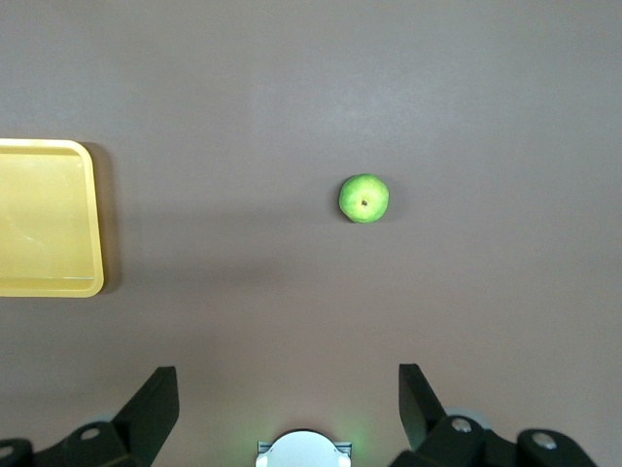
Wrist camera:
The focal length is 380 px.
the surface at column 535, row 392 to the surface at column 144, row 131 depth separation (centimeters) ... 11
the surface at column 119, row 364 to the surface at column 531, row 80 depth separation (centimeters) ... 10
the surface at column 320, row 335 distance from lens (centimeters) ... 70
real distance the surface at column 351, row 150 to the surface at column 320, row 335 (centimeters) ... 34
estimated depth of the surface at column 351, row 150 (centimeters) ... 63
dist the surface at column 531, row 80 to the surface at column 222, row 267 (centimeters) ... 60
